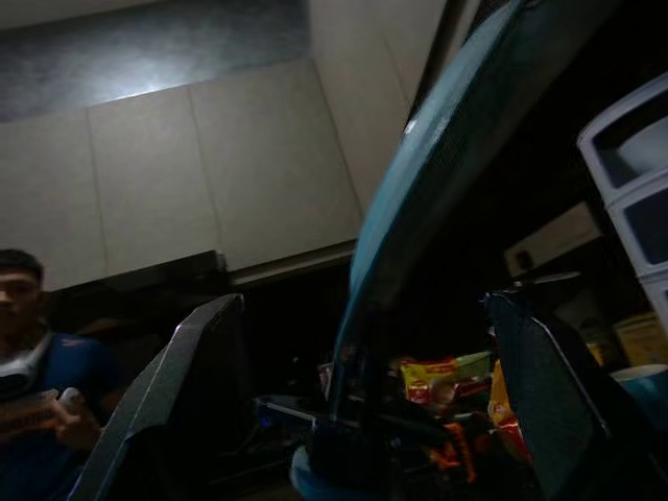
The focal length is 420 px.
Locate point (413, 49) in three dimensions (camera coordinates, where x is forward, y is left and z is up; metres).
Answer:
(0.764, -0.148, 0.356)

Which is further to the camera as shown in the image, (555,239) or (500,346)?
(555,239)

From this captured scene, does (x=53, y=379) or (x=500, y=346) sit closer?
(x=500, y=346)

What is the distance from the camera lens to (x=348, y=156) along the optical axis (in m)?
1.51

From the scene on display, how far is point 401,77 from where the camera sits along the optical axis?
2.804 ft

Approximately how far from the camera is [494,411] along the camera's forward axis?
65.0 centimetres

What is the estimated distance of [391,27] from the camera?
0.84m

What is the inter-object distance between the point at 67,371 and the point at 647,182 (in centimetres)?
124.2

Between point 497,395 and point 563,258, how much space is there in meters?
0.48

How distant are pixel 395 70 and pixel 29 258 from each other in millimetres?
1028

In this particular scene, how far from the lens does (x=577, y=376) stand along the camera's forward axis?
0.07 meters

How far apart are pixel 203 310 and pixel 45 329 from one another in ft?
4.19

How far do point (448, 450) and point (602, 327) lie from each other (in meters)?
0.37

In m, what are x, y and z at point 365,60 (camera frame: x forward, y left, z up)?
(1.043, -0.082, 0.460)

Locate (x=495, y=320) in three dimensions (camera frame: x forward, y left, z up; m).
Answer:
(0.105, -0.041, -0.019)

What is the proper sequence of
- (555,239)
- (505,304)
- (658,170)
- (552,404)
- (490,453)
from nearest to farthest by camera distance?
(552,404)
(505,304)
(658,170)
(490,453)
(555,239)

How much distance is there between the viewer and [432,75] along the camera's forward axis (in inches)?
28.36

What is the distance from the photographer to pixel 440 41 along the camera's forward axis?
0.66 m

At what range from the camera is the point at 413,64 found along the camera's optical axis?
0.78 meters

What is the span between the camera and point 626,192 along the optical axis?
50.8cm

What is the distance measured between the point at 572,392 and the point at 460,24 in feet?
2.12

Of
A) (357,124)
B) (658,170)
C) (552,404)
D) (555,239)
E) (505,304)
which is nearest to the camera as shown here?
(552,404)

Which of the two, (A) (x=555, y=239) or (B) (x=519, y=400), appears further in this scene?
(A) (x=555, y=239)
